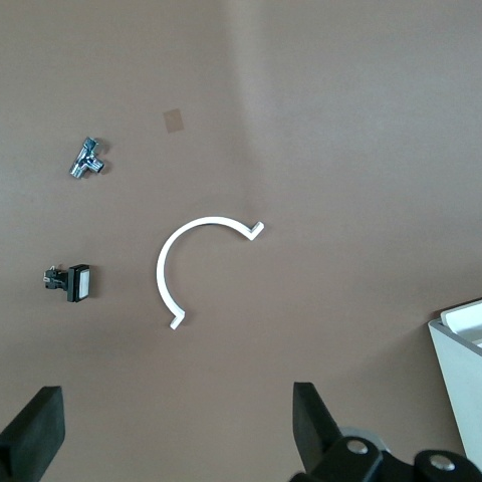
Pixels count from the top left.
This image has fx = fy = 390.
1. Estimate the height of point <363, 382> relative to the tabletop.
Its height is 0.0 cm.
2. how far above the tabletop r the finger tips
The tips are 40.6 cm up.
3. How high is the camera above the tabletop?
It's 56.1 cm up.
